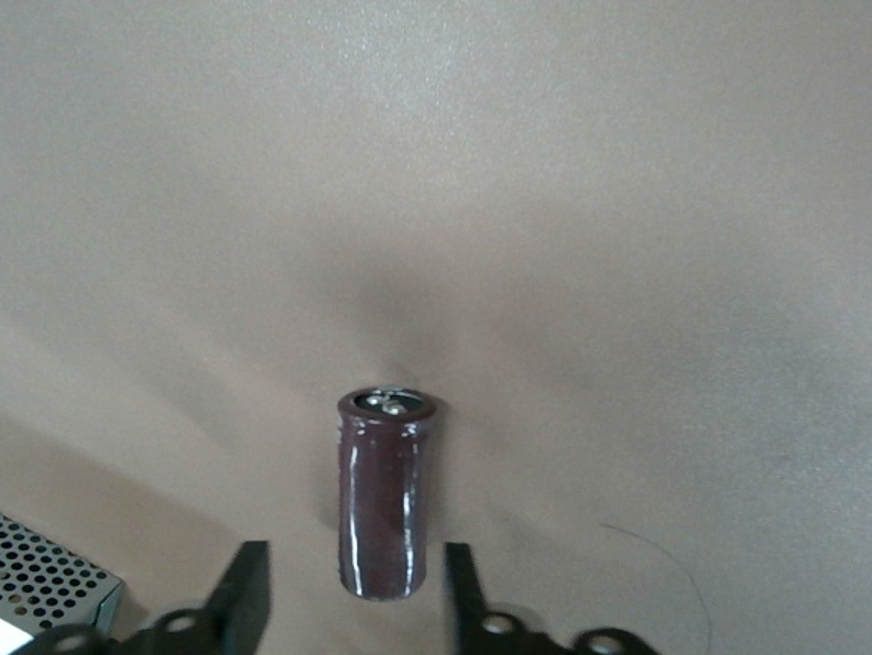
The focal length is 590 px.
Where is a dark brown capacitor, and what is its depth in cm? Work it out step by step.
Position in the image: (385, 493)
Edges: (388, 388), (388, 599)
Size in the image = 599 - 388 = 211 px
Physical size: about 6.4 cm
Depth = focal length * physical size / size in the image = 590 * 6.4 / 211 = 17.9 cm
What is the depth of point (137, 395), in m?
0.212
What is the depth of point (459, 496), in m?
0.197
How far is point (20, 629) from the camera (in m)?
0.204
